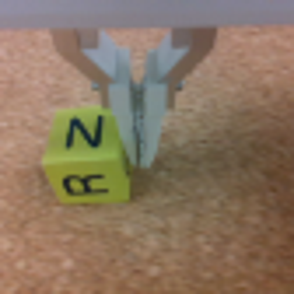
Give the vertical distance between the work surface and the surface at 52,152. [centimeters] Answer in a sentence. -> Relative to the work surface, the height of the surface at 52,152 is 1.8 centimeters.
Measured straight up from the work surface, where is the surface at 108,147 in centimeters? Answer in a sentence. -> Relative to the work surface, the height of the surface at 108,147 is 1.9 centimeters.
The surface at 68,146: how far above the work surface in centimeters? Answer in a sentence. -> The surface at 68,146 is 1.9 centimeters above the work surface.
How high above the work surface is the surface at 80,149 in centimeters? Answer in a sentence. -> Relative to the work surface, the height of the surface at 80,149 is 1.9 centimeters.
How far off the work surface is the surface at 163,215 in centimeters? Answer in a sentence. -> Relative to the work surface, the height of the surface at 163,215 is 0.0 centimeters.
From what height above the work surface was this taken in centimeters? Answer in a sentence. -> The camera is 15.3 centimeters above the work surface.
